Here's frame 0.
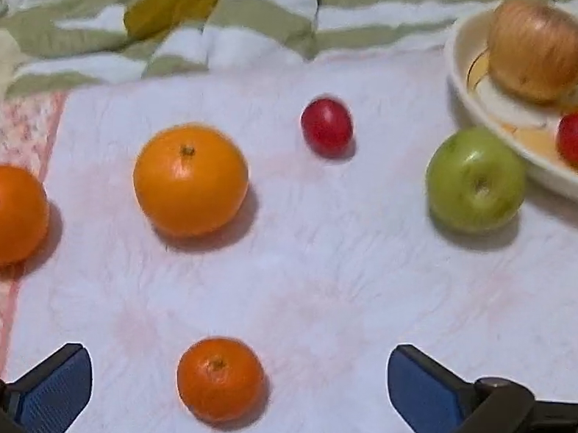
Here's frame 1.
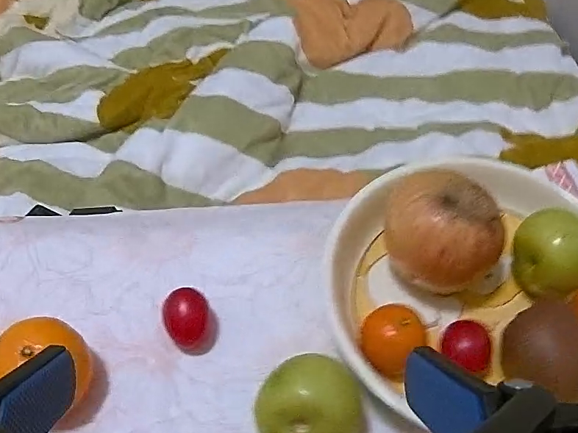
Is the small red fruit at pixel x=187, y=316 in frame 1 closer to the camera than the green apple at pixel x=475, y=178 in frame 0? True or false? false
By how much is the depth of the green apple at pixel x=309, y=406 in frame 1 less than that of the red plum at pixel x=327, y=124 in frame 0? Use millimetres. 64
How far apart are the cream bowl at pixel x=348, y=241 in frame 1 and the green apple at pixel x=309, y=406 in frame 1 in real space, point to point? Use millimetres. 117
